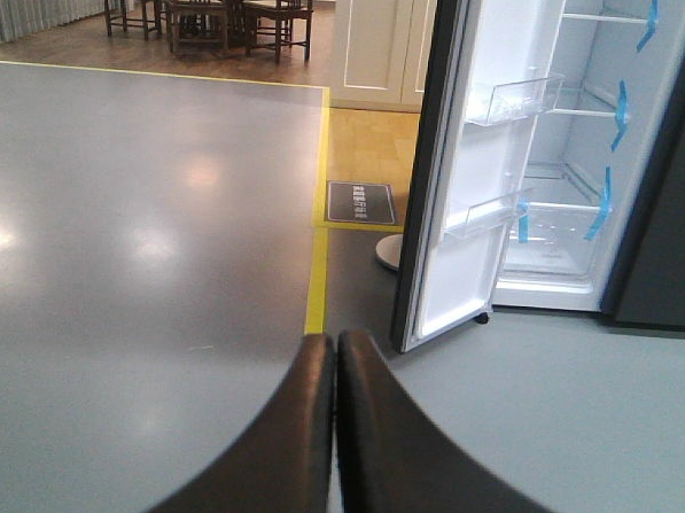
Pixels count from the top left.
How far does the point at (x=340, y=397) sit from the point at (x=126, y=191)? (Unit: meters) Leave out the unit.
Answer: 2.50
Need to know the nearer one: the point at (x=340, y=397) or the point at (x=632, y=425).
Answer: point at (x=340, y=397)
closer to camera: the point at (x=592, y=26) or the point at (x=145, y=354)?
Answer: point at (x=145, y=354)
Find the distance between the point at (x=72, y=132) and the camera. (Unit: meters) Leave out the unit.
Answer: 3.04
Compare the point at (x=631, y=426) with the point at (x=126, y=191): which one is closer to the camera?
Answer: point at (x=631, y=426)
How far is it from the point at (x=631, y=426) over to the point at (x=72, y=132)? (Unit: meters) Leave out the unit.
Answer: 2.91
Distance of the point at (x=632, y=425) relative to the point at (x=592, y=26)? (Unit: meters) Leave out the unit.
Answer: 1.22
